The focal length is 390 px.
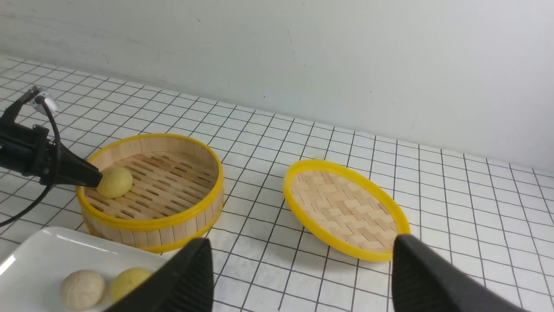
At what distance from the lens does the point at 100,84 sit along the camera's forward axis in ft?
3.215

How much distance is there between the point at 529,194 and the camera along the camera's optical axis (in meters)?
0.774

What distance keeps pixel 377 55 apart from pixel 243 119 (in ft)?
1.073

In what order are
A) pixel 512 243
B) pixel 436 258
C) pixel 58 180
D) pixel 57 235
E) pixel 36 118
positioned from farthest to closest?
pixel 36 118 > pixel 512 243 > pixel 57 235 > pixel 58 180 > pixel 436 258

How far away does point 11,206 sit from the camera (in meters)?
0.640

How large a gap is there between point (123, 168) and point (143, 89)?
38.1cm

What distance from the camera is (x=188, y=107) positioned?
92.6 cm

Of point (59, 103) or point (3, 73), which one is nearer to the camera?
point (59, 103)

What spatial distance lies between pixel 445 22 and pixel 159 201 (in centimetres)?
59.4

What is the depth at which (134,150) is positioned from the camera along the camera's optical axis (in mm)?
715

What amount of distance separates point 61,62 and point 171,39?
13.73 inches

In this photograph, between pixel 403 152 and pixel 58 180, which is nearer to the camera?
pixel 58 180

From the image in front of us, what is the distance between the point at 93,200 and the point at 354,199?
16.92 inches

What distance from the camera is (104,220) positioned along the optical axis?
55.6 centimetres

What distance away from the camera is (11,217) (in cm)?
62.1

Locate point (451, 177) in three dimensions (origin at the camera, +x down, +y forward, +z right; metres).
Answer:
(0.029, 0.795, 0.334)

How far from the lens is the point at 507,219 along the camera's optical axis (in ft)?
2.339

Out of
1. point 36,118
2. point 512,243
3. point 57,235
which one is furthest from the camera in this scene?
point 36,118

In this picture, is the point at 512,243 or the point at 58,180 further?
the point at 512,243

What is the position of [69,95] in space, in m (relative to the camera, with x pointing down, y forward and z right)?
(-0.157, 0.923, -0.504)

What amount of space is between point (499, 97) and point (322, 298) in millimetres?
534

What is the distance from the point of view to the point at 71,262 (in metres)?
0.558

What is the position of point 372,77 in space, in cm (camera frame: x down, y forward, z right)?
(-17.8, 81.9, 18.1)
